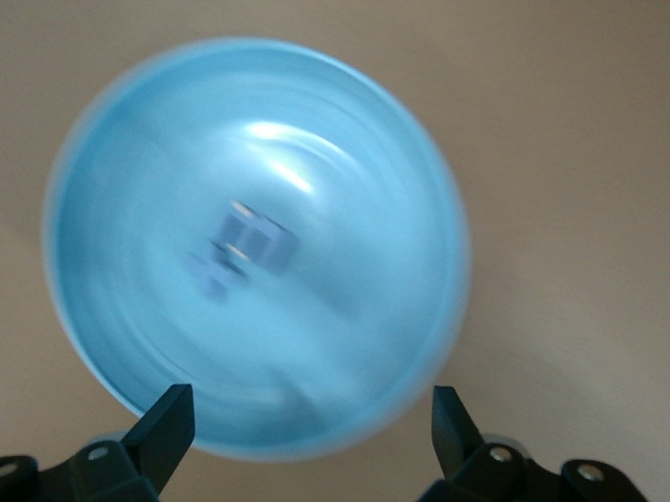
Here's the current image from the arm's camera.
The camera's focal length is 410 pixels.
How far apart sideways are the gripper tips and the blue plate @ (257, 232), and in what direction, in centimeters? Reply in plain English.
With respect to the gripper tips, the lateral displacement of the blue plate @ (257, 232) is 3.1 cm left.
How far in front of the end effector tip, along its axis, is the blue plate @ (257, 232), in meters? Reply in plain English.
The approach depth from the fingertips to the blue plate @ (257, 232) is about 0.050 m.
